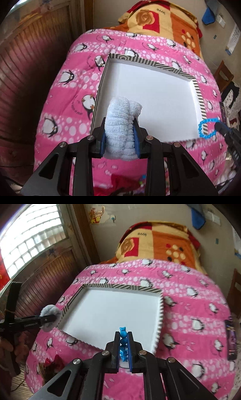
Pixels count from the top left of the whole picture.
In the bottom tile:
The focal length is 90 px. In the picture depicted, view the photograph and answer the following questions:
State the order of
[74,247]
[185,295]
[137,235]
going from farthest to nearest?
[74,247] > [137,235] > [185,295]

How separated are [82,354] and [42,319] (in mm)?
143

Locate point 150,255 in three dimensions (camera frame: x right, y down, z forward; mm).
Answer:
(152, -287, 401)

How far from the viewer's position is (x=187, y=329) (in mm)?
215

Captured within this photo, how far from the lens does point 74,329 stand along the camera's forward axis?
0.923 feet

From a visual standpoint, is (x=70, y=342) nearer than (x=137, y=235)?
Yes

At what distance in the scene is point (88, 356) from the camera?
22.0cm

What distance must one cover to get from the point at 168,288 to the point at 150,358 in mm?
320

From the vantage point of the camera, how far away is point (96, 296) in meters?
0.358

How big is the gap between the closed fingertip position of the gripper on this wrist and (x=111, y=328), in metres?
0.138

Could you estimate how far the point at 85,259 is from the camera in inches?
26.14

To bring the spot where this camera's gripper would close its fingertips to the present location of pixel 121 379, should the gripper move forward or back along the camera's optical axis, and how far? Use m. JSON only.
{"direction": "forward", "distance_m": 0.044}

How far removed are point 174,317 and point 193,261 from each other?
386 millimetres

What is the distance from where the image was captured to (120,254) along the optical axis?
497 millimetres

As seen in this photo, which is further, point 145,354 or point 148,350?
point 148,350

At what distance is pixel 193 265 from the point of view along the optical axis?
0.336m

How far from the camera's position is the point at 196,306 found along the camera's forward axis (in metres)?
0.245

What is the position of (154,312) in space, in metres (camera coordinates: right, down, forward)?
(0.102, 0.004, 0.271)

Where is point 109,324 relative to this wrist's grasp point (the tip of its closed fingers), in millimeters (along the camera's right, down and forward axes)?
(-36, 5, 142)

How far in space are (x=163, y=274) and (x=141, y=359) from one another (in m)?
0.377

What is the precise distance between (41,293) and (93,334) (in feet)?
1.452

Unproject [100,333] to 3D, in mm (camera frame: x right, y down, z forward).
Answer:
(-60, 65, 259)

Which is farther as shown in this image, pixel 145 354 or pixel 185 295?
pixel 185 295

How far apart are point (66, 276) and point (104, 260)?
398mm

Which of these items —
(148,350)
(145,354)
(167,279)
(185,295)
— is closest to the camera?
(145,354)

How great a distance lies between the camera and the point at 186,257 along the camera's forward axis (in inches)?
13.54

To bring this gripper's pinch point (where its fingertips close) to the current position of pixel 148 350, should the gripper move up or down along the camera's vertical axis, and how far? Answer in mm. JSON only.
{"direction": "down", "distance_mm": 60}
